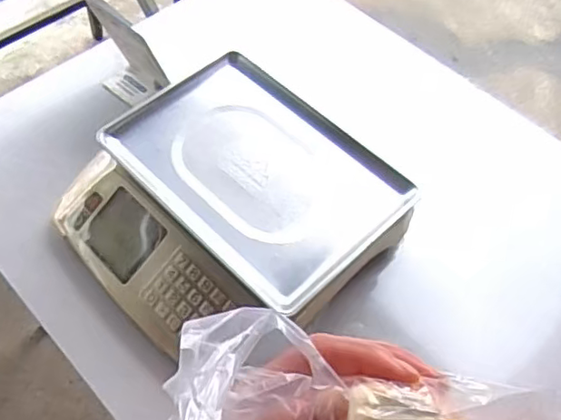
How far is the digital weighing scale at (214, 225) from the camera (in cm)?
75.0
